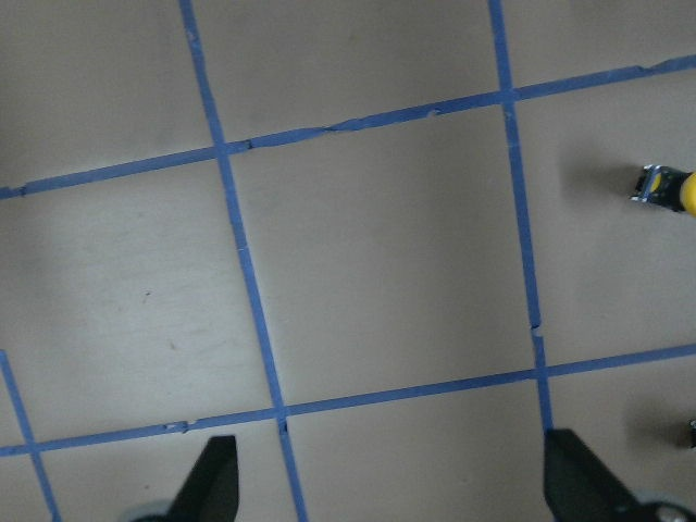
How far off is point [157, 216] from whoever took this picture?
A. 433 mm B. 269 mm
A. 433 mm
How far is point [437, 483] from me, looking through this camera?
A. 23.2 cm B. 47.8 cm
B. 47.8 cm
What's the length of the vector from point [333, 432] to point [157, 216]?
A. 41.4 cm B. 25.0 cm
B. 25.0 cm
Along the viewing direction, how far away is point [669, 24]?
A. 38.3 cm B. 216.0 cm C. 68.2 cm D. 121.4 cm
A. 38.3 cm
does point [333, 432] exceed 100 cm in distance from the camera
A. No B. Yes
A. No
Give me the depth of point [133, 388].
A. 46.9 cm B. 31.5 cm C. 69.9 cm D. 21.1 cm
A. 46.9 cm
